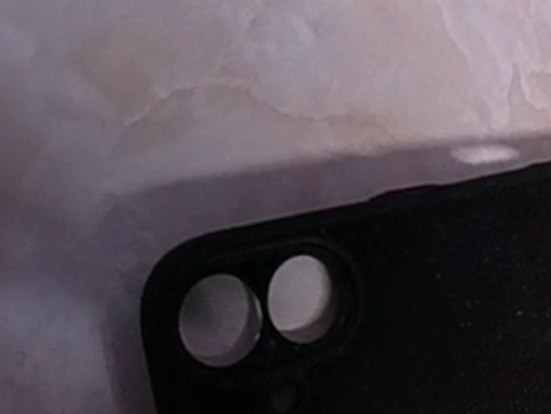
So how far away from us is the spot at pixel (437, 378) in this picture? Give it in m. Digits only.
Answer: 0.138
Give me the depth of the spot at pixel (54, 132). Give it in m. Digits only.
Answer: 0.109
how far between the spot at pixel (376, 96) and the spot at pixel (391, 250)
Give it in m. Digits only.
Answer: 0.035
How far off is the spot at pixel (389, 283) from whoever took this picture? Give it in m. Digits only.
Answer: 0.135
